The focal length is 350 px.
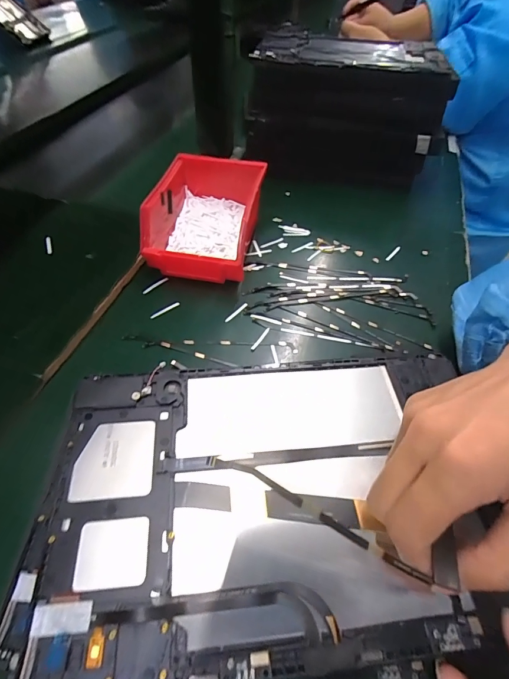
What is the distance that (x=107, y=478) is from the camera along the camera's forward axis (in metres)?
0.184

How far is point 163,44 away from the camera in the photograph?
124.8 cm

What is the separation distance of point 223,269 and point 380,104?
301mm

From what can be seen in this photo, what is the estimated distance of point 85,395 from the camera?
0.688ft

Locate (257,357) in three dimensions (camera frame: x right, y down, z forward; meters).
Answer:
(0.003, 0.016, 0.323)

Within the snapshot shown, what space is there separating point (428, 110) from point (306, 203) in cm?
17.5

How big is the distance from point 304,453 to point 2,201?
51.7 cm

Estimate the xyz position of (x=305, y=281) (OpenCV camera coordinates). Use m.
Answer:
(0.056, -0.064, 0.388)

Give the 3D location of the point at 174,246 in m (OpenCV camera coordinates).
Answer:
(-0.089, -0.103, 0.392)

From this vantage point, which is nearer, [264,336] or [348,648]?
[348,648]

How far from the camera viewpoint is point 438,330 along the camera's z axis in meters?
0.344

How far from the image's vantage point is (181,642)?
0.479 ft

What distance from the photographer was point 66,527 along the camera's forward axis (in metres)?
0.169

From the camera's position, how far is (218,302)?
0.362 m

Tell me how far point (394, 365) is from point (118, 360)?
0.236m

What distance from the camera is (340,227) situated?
46.1 cm

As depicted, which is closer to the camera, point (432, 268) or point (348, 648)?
point (348, 648)

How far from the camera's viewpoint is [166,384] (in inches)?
8.53

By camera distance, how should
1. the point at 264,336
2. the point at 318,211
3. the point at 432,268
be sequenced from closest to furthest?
the point at 264,336 → the point at 432,268 → the point at 318,211

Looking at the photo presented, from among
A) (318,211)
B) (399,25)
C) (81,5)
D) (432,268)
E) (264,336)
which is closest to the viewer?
(264,336)

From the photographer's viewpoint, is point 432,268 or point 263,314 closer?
point 263,314

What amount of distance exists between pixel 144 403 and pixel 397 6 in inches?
51.86

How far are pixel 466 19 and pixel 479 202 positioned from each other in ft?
0.990
